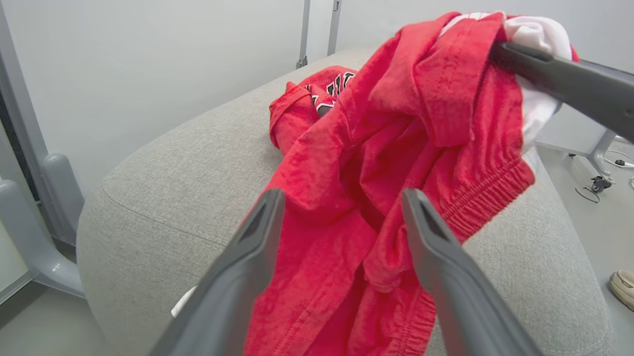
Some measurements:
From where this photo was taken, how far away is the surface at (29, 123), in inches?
19.3 inches.
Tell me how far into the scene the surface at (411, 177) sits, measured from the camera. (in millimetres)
165 millimetres.
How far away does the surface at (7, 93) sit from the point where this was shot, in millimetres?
449 millimetres.
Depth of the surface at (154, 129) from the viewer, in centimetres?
72.5 centimetres.
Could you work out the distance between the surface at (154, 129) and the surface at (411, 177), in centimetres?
69.8 centimetres.
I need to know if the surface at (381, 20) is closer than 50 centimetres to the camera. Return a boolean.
False
